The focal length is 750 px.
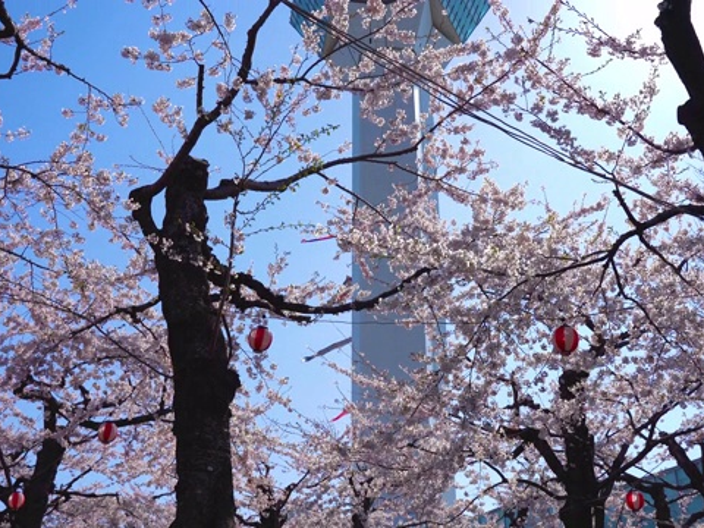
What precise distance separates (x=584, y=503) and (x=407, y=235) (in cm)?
312

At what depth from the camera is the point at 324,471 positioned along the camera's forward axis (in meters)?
11.4

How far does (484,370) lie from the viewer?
20.8 feet

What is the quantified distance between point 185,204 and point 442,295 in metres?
2.18

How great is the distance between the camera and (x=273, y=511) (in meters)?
11.1

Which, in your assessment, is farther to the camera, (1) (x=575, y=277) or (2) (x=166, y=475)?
(2) (x=166, y=475)

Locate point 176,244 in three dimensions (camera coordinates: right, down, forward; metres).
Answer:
(-1.07, -0.12, 4.63)

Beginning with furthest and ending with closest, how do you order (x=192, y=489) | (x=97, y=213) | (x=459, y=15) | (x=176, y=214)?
1. (x=459, y=15)
2. (x=97, y=213)
3. (x=176, y=214)
4. (x=192, y=489)

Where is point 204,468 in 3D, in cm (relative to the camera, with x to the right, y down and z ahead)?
(-73, 102, 378)

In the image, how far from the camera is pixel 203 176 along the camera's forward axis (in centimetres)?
511

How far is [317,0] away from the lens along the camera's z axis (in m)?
23.1

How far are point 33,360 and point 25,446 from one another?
127 inches

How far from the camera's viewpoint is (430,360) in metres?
6.53

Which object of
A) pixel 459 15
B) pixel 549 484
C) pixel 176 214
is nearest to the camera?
pixel 176 214

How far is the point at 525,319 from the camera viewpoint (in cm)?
569

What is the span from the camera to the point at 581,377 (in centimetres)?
803

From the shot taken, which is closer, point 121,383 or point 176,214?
point 176,214

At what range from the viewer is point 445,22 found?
32.5 meters

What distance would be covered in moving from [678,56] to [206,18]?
3.98 meters

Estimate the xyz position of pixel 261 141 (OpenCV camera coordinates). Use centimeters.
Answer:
(-59, -80, 497)

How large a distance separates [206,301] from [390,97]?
3279 millimetres

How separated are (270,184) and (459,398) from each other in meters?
2.95
